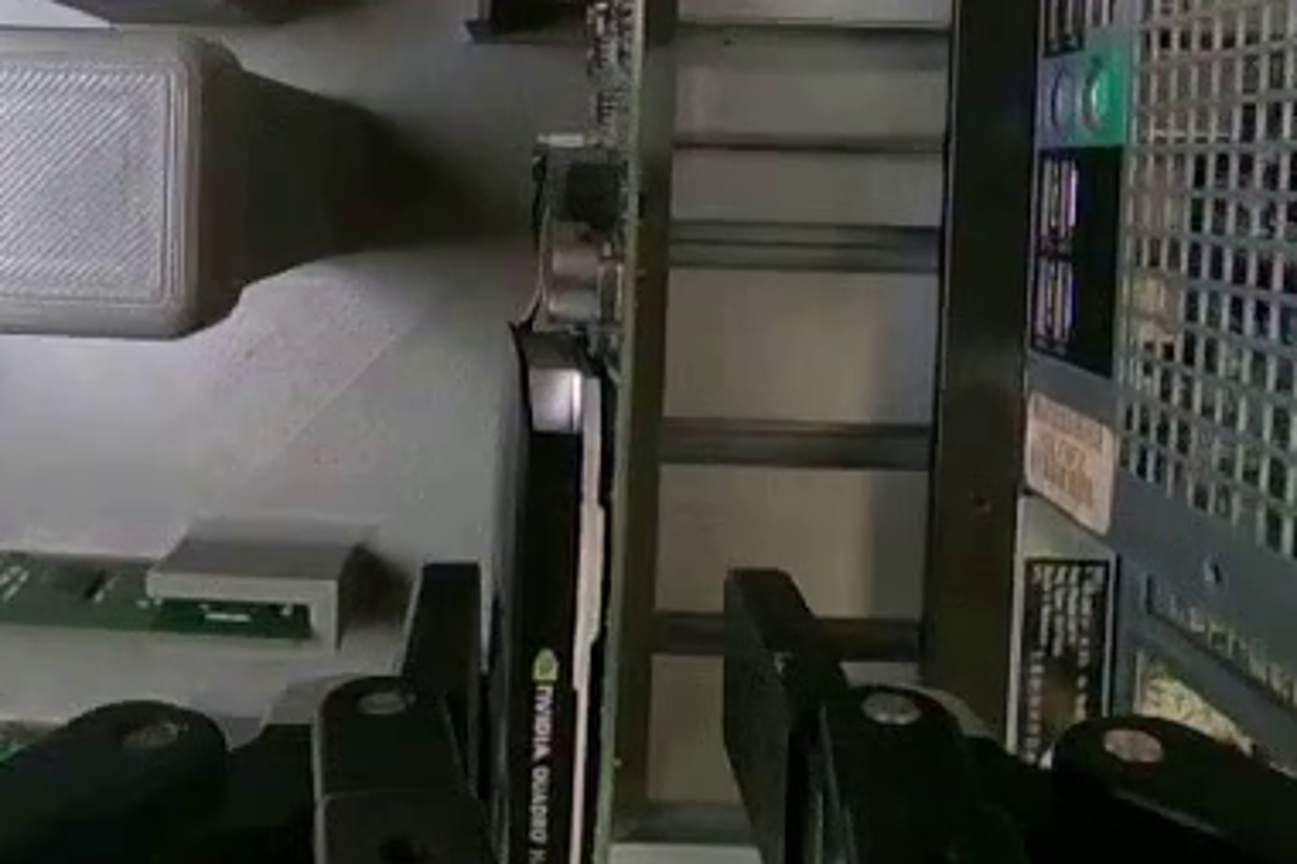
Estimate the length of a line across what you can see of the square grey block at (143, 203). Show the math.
True size ≈ 2.9 cm
Endpoints: (143, 29), (143, 339)
Size in pixels = 339 − 29 = 310 px
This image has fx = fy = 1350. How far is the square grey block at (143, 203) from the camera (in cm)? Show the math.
Depth = focal length × true size ÷ size in pixels = 1350 × 2.9 ÷ 310 = 12.6 cm
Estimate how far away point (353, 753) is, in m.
0.099
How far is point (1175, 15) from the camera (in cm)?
19.2
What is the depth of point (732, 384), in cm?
27.0
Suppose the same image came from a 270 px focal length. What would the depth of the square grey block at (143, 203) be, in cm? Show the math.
Depth = focal length × true size ÷ size in pixels = 270 × 2.9 ÷ 310 = 2.5 cm
